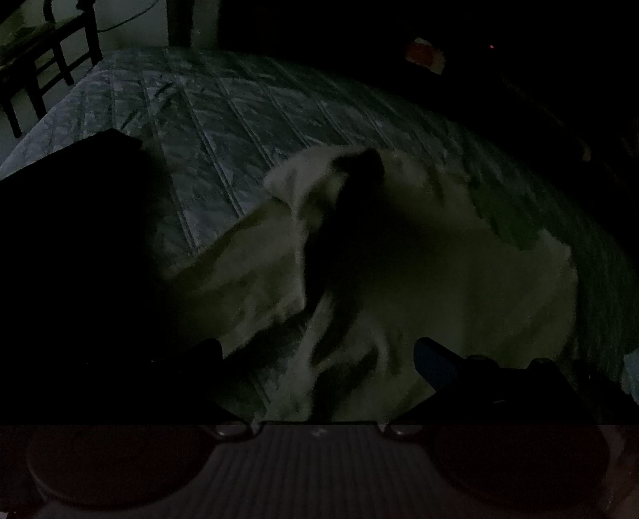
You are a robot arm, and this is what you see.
[request] What's the distance between the point at (131, 84) and the point at (273, 365)? Answer in mm.
[reply] 428 mm
[request] The point at (351, 338): more than 400 mm from the lens or not? Answer yes or no.
[reply] no
[request] How far into the scene is the point at (532, 349), counting from the camera? Answer in mm.
[reply] 237 mm
[request] I need to know: is the point at (417, 181) nearer the camera than the point at (296, 378) is? Answer yes or no.
[reply] no
